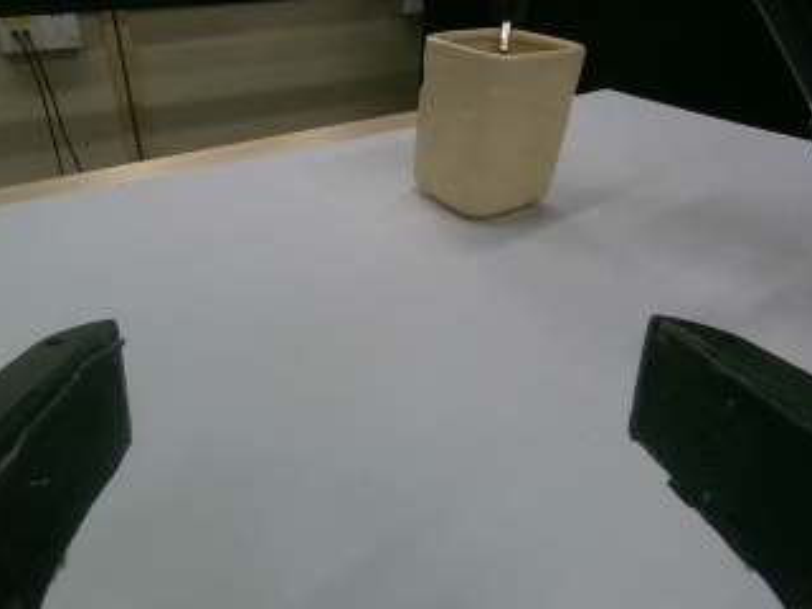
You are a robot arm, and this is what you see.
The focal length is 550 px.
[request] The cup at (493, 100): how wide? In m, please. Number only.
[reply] 0.098
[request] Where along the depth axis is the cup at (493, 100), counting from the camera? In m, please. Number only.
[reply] 0.332
